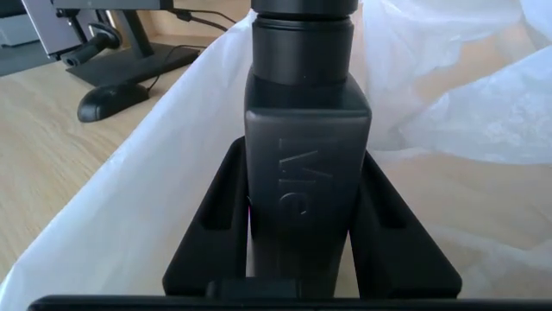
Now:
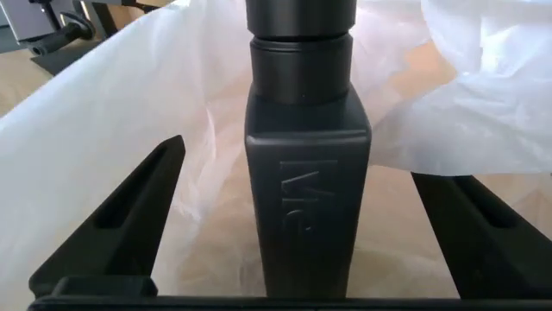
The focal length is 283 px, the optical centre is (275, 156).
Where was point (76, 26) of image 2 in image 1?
[105, 36]
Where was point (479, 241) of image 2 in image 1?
on the gripper
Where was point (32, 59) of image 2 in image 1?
[67, 70]
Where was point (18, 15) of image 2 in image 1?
[47, 29]
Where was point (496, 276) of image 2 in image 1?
on the gripper
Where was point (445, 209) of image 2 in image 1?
on the gripper
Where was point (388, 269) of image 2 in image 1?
[483, 262]
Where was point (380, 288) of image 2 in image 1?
[478, 281]
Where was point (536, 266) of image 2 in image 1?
on the gripper
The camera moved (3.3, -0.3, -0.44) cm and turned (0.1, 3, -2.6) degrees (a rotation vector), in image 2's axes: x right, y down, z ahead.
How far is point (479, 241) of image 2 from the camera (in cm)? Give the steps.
Same point in image 1: it moves with the camera, so can't triangulate
Depth by eye ≈ 7.6 cm
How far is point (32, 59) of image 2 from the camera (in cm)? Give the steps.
Same point in image 1: (67, 70)
Lens distortion: small
Corrected for the turn = (67, 70) rotated by (-0.1, -3, 2.6) degrees = (48, 57)
Parallax in x = 48 - 32 = 16 px
Pixels from centre = 48 - 275 = -227 px
Depth = (focal length × move right - pixels from centre × move ahead) / parallax = (283 × 3.3 - (-227) × (-0.44)) / 16 = (933.9 - 99.88) / 16 = 834.02 / 16 = 52.1 cm
